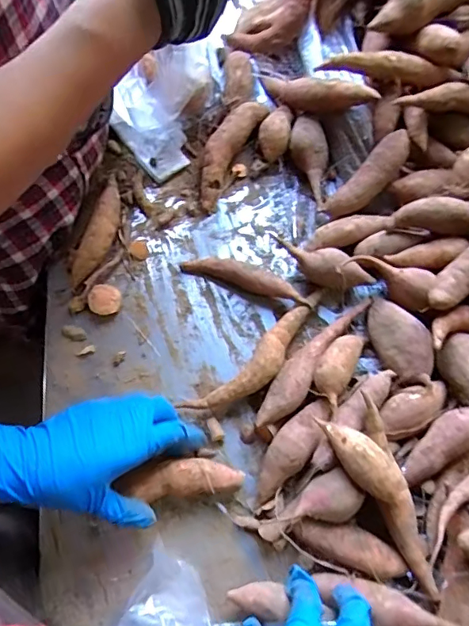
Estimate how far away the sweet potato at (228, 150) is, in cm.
53.6
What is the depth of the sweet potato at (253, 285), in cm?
48.6
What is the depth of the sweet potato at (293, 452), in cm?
42.3
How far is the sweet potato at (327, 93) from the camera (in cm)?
52.7
